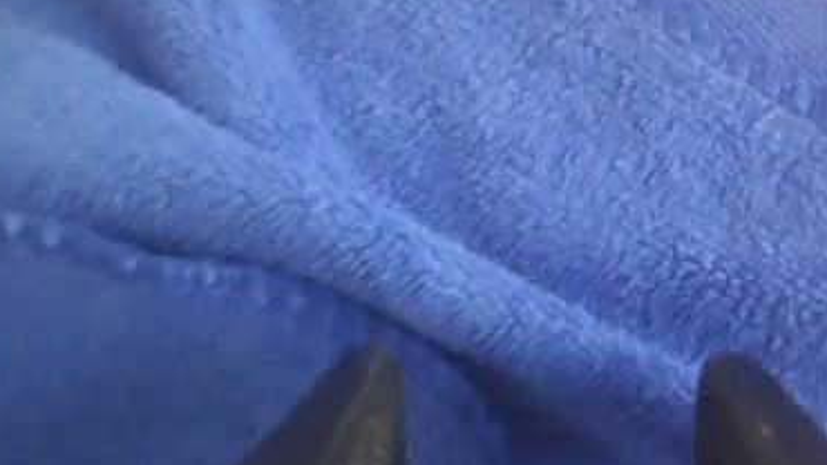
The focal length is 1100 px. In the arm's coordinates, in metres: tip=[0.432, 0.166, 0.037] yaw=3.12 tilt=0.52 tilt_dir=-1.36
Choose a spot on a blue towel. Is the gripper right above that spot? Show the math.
Blue towel: pixel (436, 5)
Spot straight below the gripper: (547, 426)
Error right in the picture ≈ -0.015 m
Error up in the picture ≈ 0.051 m
Picture right, in the arm's axes = (cos(yaw), sin(yaw)) = (cos(3.12), sin(3.12)) = (-1.000, 0.022)
Picture up, in the arm's axes = (-sin(yaw), cos(yaw)) = (-0.022, -1.000)
Move = error right × picture right + error up × picture up = -0.015 × (-1.000, 0.022) + 0.051 × (-0.022, -1.000) = (0.014, -0.051) m
New position = tip + move = (0.432, 0.166) + (0.014, -0.051) = (0.446, 0.115) m
Length of the move = √(0.014² + (-0.051)²) = 0.053 m
Lined up (within 0.02 m)? 0.053 ≥ 0.02, so no
